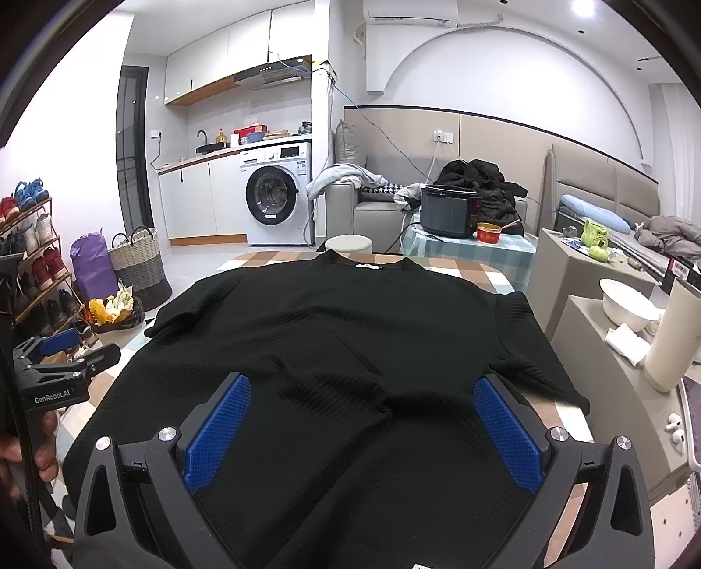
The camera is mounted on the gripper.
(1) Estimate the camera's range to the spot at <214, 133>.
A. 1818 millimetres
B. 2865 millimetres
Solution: B.
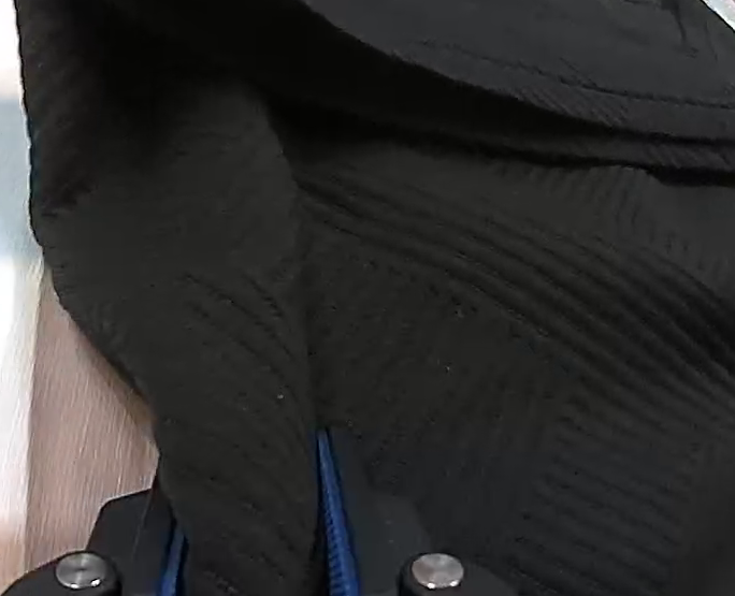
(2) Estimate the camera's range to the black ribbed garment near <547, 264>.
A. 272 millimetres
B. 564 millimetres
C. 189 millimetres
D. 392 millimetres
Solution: C.
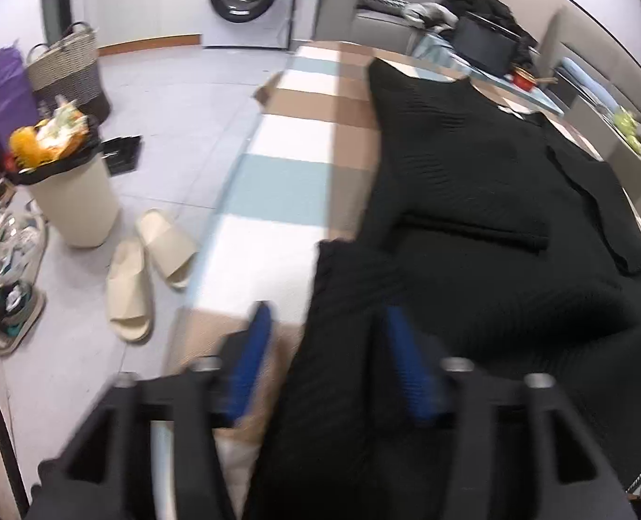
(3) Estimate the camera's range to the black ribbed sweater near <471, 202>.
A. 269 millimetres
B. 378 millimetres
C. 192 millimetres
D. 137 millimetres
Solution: C.
